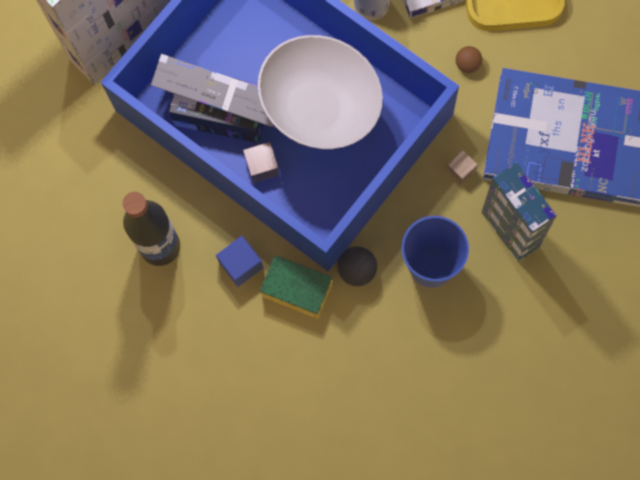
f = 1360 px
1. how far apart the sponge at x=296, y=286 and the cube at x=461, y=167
Roughly 0.29 m
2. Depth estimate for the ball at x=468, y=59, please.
Roughly 1.98 m
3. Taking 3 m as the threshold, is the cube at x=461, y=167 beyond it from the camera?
No
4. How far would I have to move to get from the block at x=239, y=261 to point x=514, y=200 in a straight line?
Roughly 0.40 m
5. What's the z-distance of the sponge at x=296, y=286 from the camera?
Roughly 1.91 m
